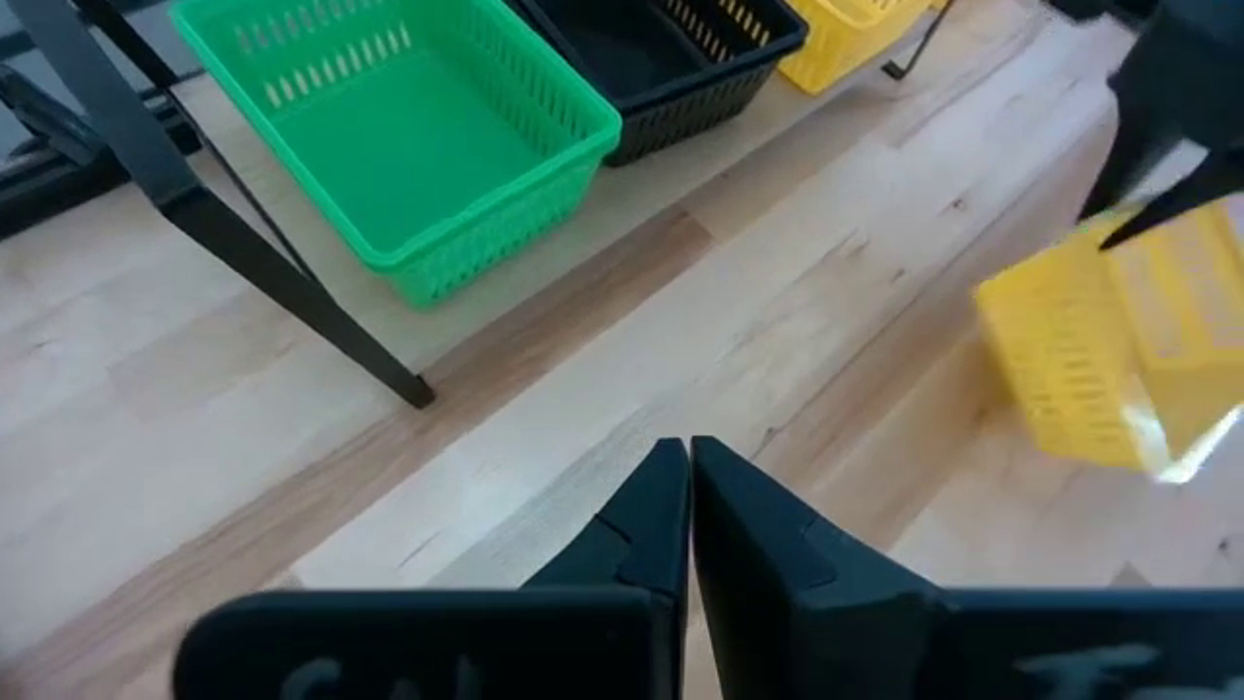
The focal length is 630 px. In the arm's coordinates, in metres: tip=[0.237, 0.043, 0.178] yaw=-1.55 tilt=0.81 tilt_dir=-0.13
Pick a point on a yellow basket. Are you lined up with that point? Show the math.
Yellow basket: at (1112, 323)
Where the gripper would land if it went straight down: (583, 585)
Gap right in the image ≈ 0.227 m
Gap up in the image ≈ 0.105 m
Image right, in the arm's axes = (cos(yaw), sin(yaw)) = (cos(-1.55), sin(-1.55)) = (0.021, -1.000)
Image up, in the arm's axes = (-sin(yaw), cos(yaw)) = (1.000, 0.021)
Move = gap right * image right + gap up * image up = 0.227 * (0.021, -1.000) + 0.105 * (1.000, 0.021) = (0.110, -0.225) m
New position = tip + move = (0.237, 0.043) + (0.110, -0.225) = (0.347, -0.182) m
Length of the move = sqrt(0.110^2 + (-0.225)^2) = 0.250 m
Lined up (within 0.02 m)? 0.250 >= 0.02, so no
